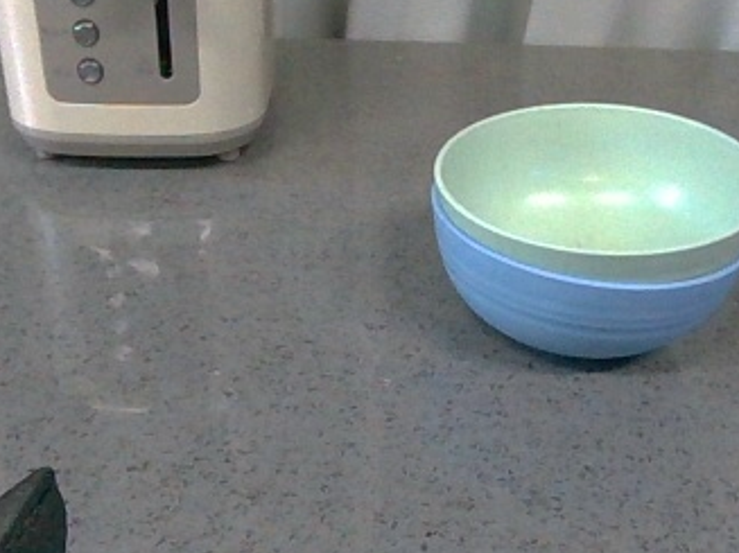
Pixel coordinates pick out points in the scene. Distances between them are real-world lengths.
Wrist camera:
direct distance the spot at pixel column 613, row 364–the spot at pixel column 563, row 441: 5.8 centimetres
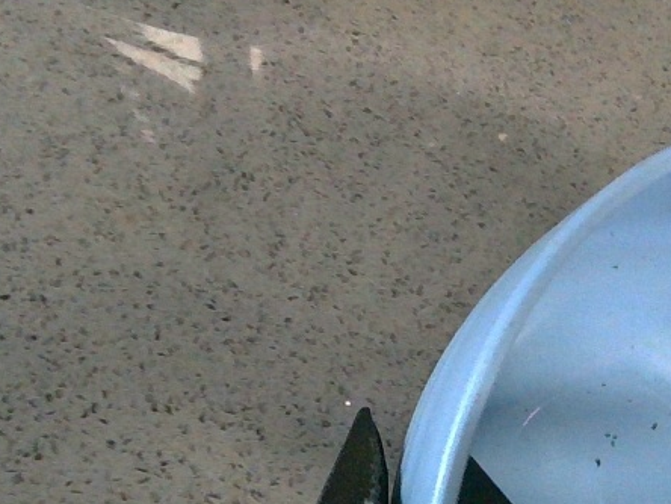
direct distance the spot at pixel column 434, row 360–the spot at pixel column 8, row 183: 14.5 centimetres
